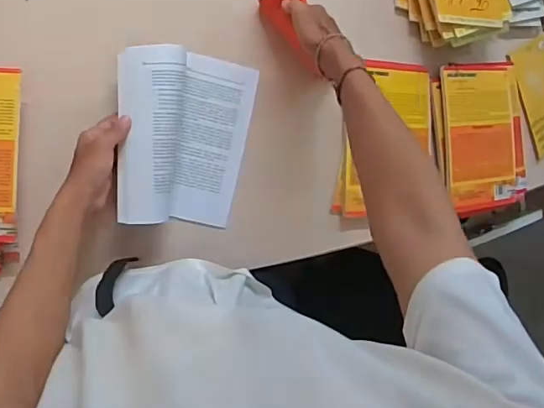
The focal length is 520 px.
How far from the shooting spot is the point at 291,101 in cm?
74.4

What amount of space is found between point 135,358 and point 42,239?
0.709 feet

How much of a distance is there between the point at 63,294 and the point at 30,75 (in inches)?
13.73

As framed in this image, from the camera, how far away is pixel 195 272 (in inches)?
24.65

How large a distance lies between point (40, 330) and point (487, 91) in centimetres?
78.8

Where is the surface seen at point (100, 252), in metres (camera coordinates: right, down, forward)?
(-0.239, 0.072, 0.699)

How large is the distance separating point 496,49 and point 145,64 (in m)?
0.644

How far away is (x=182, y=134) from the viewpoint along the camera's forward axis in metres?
0.688

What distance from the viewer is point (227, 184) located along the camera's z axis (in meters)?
0.738

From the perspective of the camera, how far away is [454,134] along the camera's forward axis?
81.5 centimetres

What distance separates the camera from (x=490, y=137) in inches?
33.18

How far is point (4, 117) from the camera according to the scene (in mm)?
592

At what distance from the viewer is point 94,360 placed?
0.382 meters

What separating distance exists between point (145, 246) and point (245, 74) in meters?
0.287

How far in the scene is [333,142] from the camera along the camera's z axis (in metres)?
0.767

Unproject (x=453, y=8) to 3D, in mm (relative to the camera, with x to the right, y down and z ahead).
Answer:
(310, -292, 754)

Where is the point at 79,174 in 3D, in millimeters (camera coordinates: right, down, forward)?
(-223, -33, 571)

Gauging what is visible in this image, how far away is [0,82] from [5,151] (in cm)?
9.3
